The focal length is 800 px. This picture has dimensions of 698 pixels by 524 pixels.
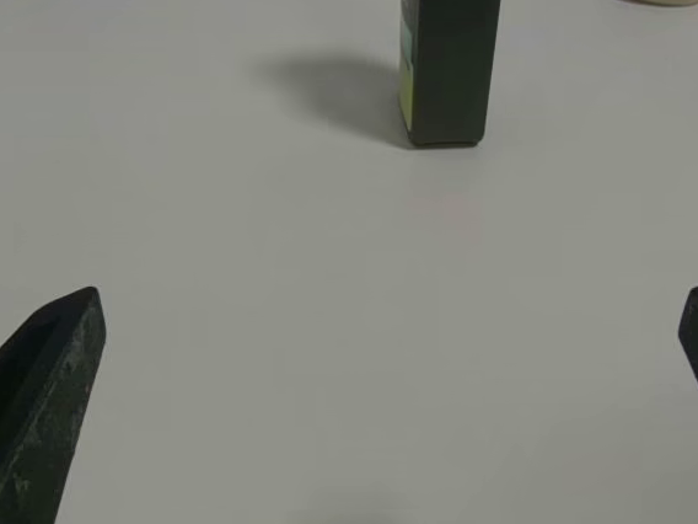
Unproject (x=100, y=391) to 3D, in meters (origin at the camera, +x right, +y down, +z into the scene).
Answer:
(-0.089, 0.046, 0.276)

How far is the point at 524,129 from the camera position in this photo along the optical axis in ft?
1.29

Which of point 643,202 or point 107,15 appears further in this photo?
point 107,15

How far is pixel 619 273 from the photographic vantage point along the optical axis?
318 millimetres

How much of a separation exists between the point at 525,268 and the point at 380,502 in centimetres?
12.1

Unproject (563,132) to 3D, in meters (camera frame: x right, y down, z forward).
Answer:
(0.103, -0.062, 0.392)

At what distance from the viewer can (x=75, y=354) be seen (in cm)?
10.6

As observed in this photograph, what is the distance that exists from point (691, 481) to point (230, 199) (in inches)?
8.51

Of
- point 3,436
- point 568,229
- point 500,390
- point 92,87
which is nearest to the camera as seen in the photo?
point 3,436

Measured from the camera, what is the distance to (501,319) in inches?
11.86

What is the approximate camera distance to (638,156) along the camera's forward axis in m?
0.38

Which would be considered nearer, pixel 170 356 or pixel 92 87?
pixel 170 356

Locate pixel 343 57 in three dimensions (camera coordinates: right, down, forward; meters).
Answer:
(-0.003, -0.113, 0.450)

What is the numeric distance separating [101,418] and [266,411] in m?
0.06

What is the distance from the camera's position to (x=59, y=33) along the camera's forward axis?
0.48 meters

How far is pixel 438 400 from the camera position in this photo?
0.894 ft

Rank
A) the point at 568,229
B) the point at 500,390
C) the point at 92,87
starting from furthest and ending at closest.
the point at 92,87
the point at 568,229
the point at 500,390

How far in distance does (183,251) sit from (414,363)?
11.1 cm

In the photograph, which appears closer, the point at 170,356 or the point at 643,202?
the point at 170,356

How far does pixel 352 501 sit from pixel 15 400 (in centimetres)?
17.0

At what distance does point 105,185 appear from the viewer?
0.36 meters

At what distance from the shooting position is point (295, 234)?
0.34 metres
